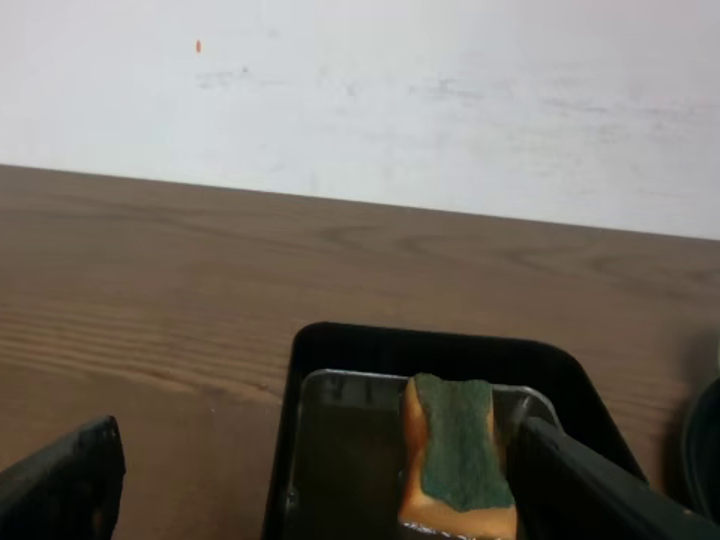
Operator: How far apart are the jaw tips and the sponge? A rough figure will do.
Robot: Looks like 18 centimetres.
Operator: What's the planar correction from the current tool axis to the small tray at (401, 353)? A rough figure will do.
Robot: Move 6 centimetres to the right and 12 centimetres down.
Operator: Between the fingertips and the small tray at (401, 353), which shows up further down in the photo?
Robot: The fingertips are further down in the photo.
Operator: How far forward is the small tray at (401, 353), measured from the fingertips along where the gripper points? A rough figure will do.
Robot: I'd say 20 centimetres.
